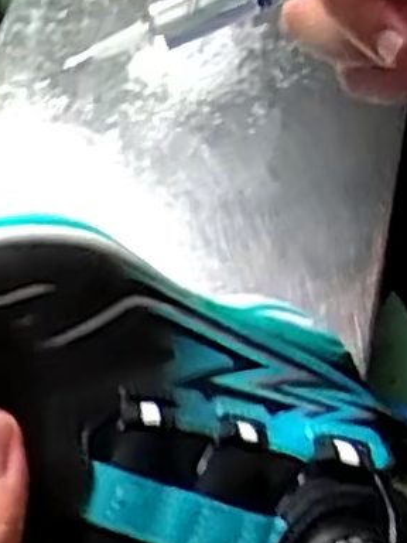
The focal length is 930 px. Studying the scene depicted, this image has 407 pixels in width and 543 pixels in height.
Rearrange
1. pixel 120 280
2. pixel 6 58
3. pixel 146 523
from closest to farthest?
pixel 146 523 → pixel 120 280 → pixel 6 58

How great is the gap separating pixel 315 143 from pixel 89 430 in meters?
0.272

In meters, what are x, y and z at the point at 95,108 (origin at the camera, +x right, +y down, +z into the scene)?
(-0.059, -0.088, 0.496)

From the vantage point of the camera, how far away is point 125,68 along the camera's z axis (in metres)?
0.506

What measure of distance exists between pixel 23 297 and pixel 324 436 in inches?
3.92

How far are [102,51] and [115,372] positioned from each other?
0.298 m

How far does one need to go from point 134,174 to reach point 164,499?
0.819ft

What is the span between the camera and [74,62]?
1.672ft

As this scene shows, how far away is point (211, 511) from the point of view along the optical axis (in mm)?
257

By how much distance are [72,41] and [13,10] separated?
0.133 ft

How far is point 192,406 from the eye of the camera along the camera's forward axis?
26.6cm

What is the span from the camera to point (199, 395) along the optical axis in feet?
0.886

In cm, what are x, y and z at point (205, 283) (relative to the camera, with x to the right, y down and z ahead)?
(0.1, 0.6, 46.2)

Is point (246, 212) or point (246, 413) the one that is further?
point (246, 212)

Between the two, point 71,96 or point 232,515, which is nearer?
point 232,515

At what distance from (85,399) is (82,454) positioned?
0.57 inches

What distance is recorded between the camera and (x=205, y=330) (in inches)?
11.54

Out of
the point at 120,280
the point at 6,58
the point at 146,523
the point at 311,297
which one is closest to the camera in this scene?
the point at 146,523

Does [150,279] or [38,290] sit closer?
[38,290]

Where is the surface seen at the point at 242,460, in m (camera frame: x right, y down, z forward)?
(0.011, 0.053, 0.264)

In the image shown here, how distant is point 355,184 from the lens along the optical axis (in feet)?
1.547

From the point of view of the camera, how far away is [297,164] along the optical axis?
47.8cm

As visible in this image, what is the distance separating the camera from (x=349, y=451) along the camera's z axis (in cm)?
27.9
